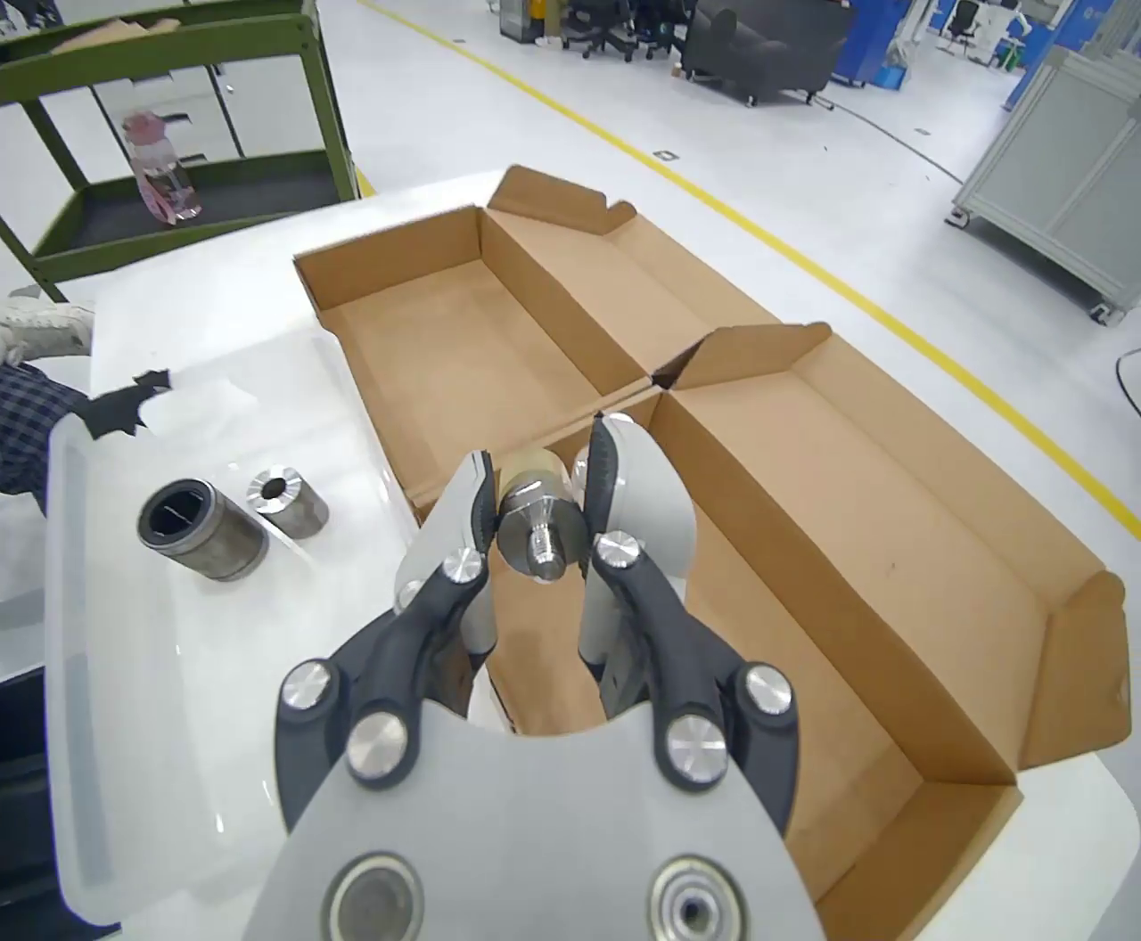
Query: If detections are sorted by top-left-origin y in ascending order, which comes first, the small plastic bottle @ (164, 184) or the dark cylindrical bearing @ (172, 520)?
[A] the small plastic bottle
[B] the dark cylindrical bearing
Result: [A] the small plastic bottle
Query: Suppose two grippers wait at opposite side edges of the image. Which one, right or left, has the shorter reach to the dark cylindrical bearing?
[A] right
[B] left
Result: [B] left
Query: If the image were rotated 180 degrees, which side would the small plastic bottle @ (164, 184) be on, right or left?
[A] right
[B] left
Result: [A] right
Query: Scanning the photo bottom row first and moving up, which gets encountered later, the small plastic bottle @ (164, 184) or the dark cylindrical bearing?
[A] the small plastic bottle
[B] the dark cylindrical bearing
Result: [A] the small plastic bottle
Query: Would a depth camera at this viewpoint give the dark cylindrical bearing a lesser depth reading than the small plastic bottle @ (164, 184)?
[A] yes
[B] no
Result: [A] yes
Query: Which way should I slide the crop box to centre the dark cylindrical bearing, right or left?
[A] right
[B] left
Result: [B] left
